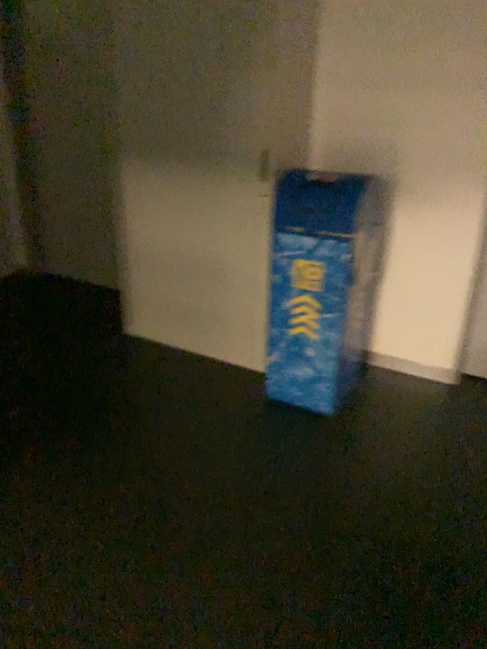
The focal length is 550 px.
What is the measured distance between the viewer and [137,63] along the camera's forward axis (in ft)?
8.90

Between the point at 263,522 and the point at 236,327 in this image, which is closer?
the point at 263,522

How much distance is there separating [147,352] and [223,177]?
1.09m

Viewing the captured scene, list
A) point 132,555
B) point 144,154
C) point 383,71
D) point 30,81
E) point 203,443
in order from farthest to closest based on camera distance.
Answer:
point 30,81, point 144,154, point 383,71, point 203,443, point 132,555

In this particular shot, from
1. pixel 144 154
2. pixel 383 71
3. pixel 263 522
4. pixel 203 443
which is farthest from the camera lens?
pixel 144 154

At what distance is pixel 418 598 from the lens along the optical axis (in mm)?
1650

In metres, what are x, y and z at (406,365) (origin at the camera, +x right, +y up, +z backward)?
(0.89, -0.26, -2.99)

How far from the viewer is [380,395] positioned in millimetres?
2764

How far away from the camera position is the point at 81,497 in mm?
2018

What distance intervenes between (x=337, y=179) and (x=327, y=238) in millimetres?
243

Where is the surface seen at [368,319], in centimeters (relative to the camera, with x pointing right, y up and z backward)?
(63, -1, -276)

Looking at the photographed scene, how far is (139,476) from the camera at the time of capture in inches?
83.9

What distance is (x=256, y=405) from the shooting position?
266cm

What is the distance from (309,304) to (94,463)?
1126mm

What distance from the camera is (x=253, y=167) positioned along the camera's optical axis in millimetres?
2596

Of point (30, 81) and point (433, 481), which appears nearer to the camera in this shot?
point (433, 481)

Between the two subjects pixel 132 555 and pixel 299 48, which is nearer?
pixel 132 555

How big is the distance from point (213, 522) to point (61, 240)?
9.68 ft

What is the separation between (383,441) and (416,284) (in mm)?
875

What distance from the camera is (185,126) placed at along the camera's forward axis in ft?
8.83

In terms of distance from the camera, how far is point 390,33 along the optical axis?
8.15ft

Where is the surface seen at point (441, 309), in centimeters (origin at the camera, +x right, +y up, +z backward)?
(102, 4, -280)

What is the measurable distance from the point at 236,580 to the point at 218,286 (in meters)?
1.58
